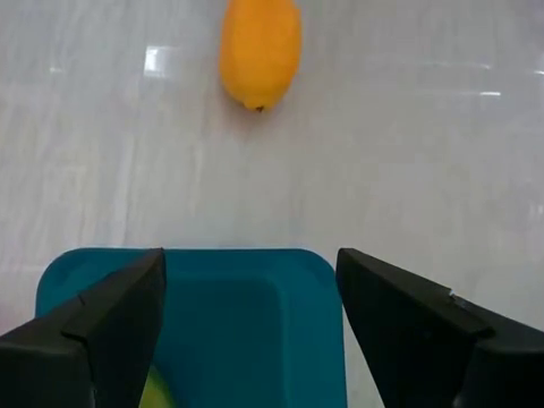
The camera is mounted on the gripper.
Robot, how far are your fingertips from the teal basket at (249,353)?
Answer: 119 mm.
